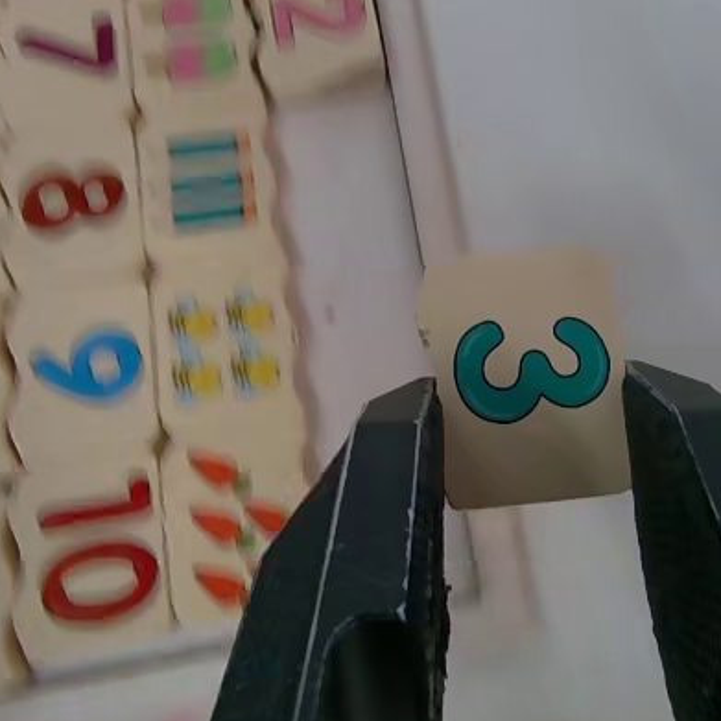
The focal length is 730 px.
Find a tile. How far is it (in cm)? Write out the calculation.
Pixel: (70, 183)
Edge pixels: (9, 213), (138, 203)
Apparent size = √((138 - 9)² + (213 - 203)²) = 129 px
Physical size ≈ 2.6 cm
Distance from the camera = focal length · physical size / apparent size = 730 · 2.6 / 129 = 14.7 cm
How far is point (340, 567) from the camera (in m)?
0.064
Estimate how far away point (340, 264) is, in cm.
15.2
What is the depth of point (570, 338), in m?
0.099
